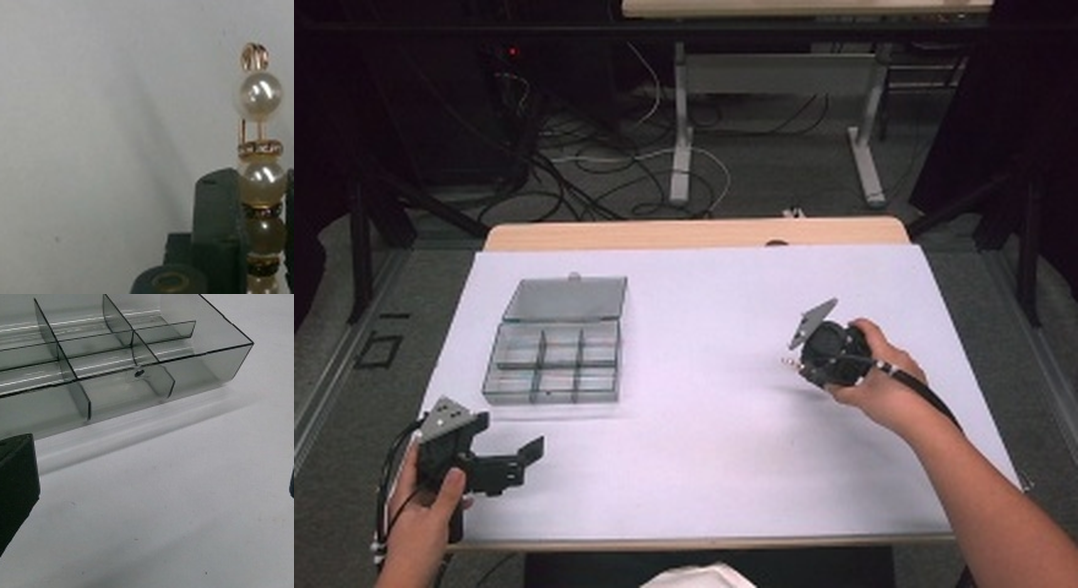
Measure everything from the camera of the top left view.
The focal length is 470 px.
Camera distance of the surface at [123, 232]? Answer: 5.4in
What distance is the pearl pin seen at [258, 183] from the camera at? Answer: 3.6in
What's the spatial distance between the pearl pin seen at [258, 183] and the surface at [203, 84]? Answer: 2.5in
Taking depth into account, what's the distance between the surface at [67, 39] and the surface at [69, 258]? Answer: 2.5in
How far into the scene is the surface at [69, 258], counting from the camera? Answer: 5.3in
